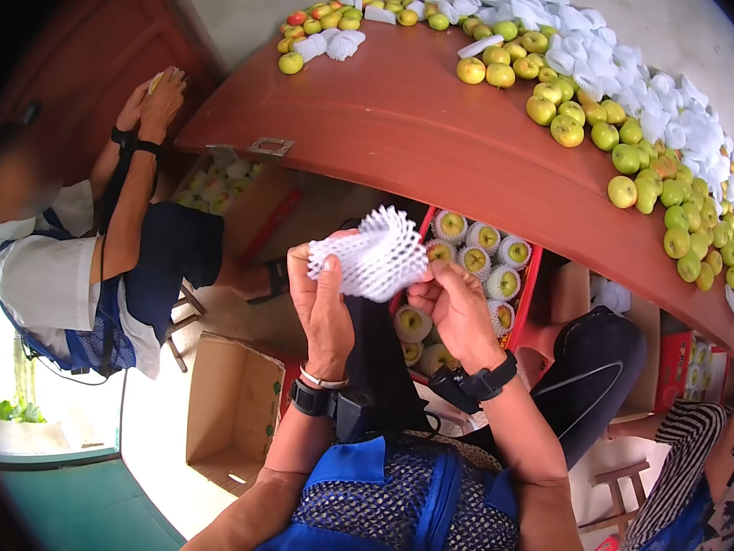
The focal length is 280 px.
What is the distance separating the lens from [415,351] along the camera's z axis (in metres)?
0.59

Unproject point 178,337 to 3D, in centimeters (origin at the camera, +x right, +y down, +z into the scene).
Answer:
(-72.7, 22.8, 88.4)

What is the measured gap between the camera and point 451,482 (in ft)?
0.66

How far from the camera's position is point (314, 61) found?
0.59m

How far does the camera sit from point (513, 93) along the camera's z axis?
465 mm

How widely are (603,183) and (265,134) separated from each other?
2.314 feet

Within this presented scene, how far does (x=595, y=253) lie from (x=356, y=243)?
1.290 ft

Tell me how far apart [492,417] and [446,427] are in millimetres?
501

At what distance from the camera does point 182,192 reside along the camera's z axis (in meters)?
0.71

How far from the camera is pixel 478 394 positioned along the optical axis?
0.879ft

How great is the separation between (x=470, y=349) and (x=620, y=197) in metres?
0.41

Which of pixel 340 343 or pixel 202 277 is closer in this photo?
pixel 340 343

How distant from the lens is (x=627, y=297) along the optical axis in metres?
0.54

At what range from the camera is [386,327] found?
1.410 ft

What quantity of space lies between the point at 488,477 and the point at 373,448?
0.421ft

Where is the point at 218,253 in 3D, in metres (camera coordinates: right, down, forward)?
(-0.328, -0.050, 0.562)

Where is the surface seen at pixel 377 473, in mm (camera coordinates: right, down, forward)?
(6, 189, 222)

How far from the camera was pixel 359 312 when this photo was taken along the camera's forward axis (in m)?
0.40

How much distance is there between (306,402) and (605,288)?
0.82 meters
